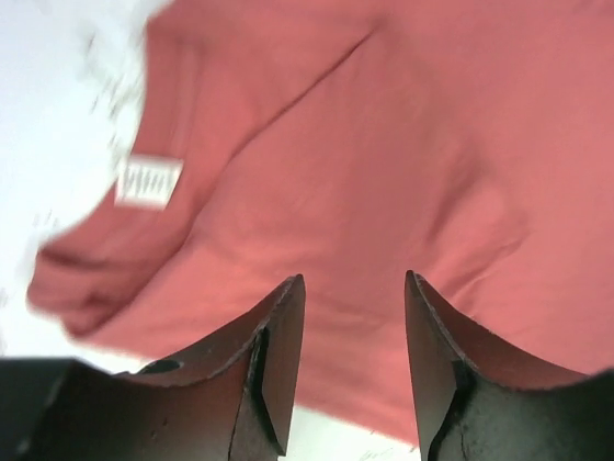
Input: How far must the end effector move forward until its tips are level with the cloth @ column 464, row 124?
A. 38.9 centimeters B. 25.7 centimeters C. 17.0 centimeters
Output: C. 17.0 centimeters
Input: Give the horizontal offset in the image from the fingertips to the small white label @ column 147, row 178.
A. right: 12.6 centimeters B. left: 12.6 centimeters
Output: B. left: 12.6 centimeters
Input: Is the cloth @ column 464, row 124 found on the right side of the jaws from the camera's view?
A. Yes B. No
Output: A. Yes
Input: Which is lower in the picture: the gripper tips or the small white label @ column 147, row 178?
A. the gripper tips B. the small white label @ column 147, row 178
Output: A. the gripper tips
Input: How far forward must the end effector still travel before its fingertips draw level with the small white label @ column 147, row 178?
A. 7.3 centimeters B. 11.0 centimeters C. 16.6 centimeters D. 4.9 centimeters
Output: B. 11.0 centimeters
